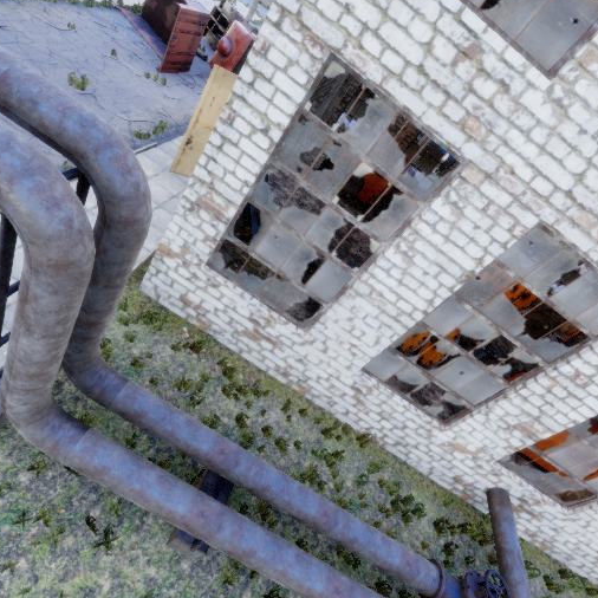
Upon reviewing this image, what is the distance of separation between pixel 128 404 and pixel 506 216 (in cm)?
727

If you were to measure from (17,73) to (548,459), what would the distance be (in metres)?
12.7

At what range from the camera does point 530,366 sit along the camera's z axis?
17470mm

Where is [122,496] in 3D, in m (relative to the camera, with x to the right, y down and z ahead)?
(-2.94, 3.28, 6.45)

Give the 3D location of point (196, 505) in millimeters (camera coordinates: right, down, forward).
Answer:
(-1600, 3222, 6076)

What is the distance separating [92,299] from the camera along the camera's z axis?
514 cm

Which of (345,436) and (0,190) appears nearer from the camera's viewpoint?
(0,190)

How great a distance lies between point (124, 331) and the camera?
27.9 ft

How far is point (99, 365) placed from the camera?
6.48 meters

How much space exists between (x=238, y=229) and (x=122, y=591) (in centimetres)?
981

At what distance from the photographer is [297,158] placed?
2012cm

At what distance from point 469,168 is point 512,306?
20448 millimetres

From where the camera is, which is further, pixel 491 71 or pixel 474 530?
pixel 474 530

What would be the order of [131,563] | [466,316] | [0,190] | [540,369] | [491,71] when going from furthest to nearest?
[466,316] → [540,369] → [131,563] → [491,71] → [0,190]

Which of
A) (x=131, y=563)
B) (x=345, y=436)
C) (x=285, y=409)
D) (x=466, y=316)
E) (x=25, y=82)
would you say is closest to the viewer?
(x=25, y=82)

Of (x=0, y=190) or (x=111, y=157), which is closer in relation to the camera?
(x=0, y=190)

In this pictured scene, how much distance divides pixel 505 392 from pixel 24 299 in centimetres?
937

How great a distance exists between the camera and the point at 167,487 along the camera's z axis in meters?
6.00

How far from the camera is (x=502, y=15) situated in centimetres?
1595

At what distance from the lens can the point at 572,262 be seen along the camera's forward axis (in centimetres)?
2377

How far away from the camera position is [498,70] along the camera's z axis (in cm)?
538

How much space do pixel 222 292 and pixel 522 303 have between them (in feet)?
68.3

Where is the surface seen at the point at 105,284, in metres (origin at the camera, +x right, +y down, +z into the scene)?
(-2.52, -0.20, 4.96)
